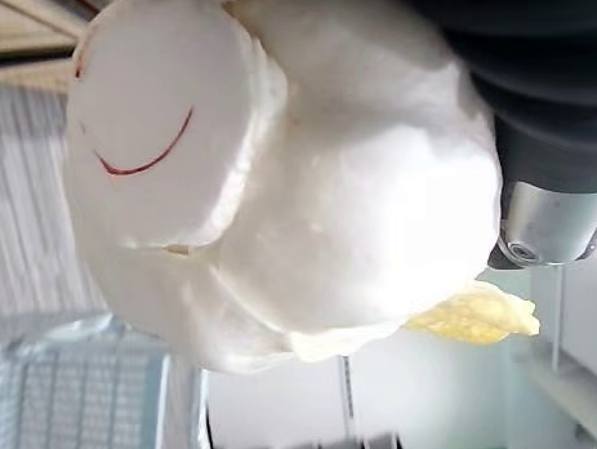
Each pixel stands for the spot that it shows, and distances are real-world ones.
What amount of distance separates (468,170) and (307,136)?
0.028m

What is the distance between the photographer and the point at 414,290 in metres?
0.079

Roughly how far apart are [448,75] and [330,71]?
19 millimetres

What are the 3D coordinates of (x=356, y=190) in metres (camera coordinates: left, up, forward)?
(-0.009, 0.005, 0.058)

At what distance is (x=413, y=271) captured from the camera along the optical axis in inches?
3.14

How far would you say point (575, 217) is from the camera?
0.323 ft

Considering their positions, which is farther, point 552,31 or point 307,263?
point 307,263

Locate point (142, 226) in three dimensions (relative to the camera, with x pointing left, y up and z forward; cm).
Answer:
(2.8, 0.0, 6.8)

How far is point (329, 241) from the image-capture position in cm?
6.7

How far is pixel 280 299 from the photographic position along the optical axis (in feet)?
0.282

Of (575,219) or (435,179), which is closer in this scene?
(435,179)

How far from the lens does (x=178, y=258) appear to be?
0.086m

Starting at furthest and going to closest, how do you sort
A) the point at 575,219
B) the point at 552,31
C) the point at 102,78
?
the point at 575,219 > the point at 102,78 > the point at 552,31

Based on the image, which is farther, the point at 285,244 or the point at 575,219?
the point at 575,219

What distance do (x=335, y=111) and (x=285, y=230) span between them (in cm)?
2.1

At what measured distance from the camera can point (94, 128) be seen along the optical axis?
7.0cm

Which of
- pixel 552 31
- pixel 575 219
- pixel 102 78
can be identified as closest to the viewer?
pixel 552 31

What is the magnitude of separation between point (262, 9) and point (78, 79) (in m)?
0.043

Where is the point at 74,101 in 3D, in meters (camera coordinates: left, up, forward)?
(0.045, 0.025, 0.077)

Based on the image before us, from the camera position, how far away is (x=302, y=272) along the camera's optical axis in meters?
0.081

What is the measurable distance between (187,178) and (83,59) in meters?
0.038

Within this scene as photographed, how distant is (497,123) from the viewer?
7.3cm

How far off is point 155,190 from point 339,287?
0.135 ft
